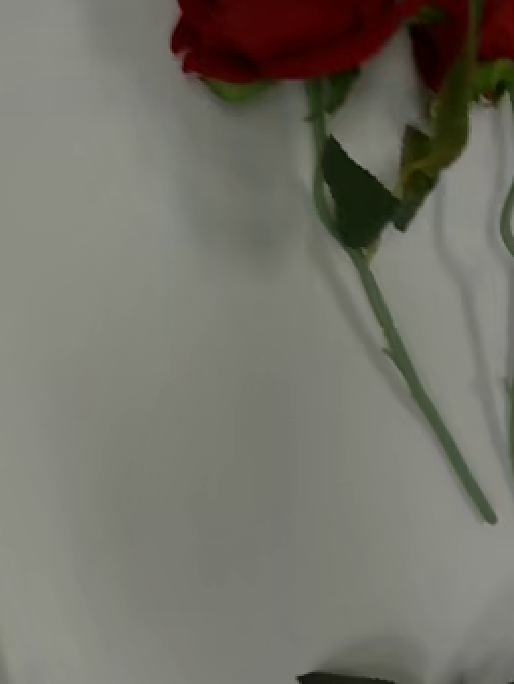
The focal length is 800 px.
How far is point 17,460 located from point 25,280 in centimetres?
7.3

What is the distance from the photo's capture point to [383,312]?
0.355 metres

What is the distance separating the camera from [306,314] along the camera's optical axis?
13.42 inches

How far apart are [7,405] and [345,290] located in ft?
0.487

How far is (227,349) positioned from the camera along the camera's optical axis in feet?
1.085

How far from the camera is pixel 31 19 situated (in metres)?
0.271

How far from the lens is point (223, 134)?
0.308 metres

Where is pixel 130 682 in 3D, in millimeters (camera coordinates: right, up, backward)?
(-58, -156, -352)

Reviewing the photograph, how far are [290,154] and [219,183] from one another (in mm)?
31

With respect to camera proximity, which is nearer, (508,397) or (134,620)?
(134,620)

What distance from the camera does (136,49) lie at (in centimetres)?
28.8

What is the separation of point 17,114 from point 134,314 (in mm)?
86

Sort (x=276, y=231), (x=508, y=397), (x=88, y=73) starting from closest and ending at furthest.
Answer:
(x=88, y=73) < (x=276, y=231) < (x=508, y=397)

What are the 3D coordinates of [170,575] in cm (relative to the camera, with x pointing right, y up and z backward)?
(-3.8, -10.4, -34.7)

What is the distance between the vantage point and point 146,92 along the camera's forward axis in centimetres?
29.2

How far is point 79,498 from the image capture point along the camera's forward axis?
0.321m

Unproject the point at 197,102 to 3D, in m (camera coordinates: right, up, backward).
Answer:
(-0.023, 0.090, -0.301)

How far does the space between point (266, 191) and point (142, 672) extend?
22.1 centimetres

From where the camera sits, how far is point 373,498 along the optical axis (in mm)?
378

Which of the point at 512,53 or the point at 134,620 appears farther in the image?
the point at 134,620

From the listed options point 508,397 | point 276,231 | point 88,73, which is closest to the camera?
point 88,73

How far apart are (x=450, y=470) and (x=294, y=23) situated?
22.6 centimetres

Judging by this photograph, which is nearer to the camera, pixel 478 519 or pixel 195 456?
pixel 195 456
